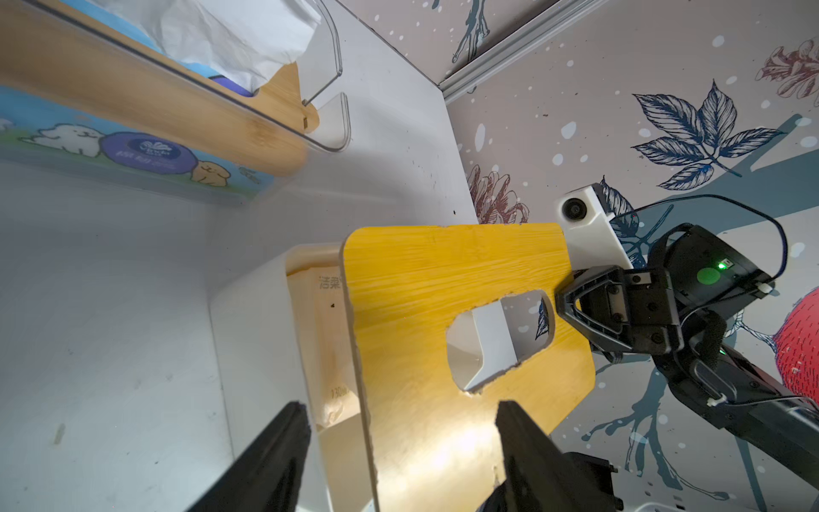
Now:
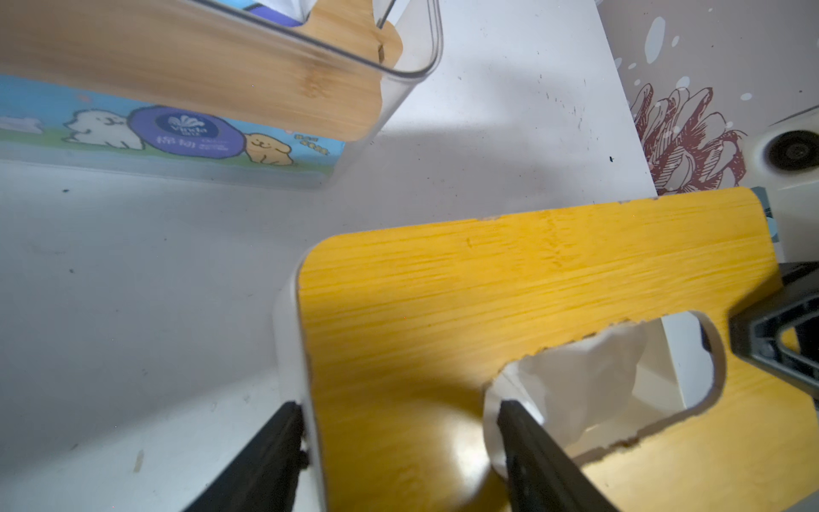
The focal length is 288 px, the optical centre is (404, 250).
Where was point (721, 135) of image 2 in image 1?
[515, 205]
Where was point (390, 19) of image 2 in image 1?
[313, 104]
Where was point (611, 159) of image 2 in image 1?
[454, 212]
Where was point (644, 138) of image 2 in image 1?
[475, 201]
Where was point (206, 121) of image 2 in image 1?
[174, 148]
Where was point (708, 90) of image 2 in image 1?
[507, 175]
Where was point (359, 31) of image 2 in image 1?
[291, 106]
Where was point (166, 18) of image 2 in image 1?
[164, 79]
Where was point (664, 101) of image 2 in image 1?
[486, 178]
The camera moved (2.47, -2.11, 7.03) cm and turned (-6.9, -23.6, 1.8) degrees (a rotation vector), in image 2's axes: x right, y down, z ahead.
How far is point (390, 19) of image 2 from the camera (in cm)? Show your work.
Match in image 1: (313, 104)
Lens distortion: small, but non-square pixels can throw off triangulation
Depth ≈ 15.1 cm
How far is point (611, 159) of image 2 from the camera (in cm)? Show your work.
Match in image 1: (454, 212)
Lens distortion: small
Without the rotation = (454, 212) rotated by (6.9, 23.6, -1.8) degrees = (596, 161)
Shift in x = 596 - 611 = -15 px
Pixels from centre = 596 - 404 = 192 px
Depth = (focal length * move right - pixels from centre * move ahead) / shift = (288 * 2.47 - 192 * 7.03) / (-15) = (711.36 - 1349.76) / (-15) = -638.4 / (-15) = 42.6 cm
